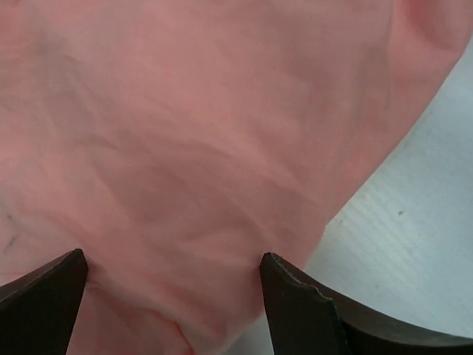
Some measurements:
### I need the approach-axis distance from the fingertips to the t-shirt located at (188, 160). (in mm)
35 millimeters

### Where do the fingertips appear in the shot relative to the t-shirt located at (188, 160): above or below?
below

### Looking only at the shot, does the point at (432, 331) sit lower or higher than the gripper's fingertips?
lower

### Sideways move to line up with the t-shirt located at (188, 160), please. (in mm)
right by 6 millimeters

